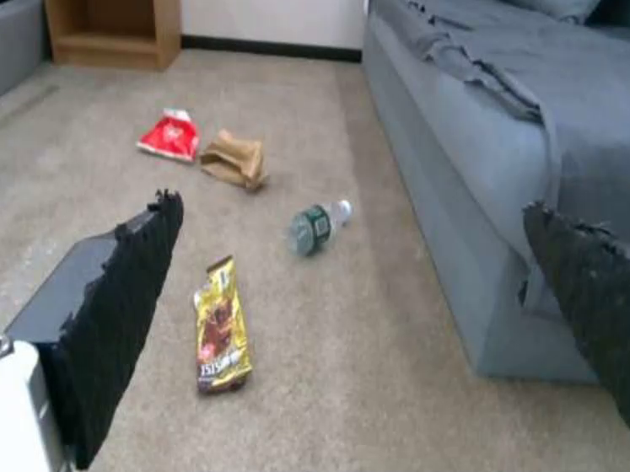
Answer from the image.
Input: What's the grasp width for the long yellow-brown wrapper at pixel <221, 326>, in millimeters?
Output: It measures about 77 mm.
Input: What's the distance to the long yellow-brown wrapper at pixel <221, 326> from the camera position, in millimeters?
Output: Somewhere near 636 mm.
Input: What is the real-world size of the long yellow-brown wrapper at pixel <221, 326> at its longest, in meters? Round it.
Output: Around 0.20 m, longest side.
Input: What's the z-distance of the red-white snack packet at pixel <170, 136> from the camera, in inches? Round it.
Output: About 41 in.
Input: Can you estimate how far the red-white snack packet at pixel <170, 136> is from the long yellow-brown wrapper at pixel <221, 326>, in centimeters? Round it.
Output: My estimate is 55 cm.
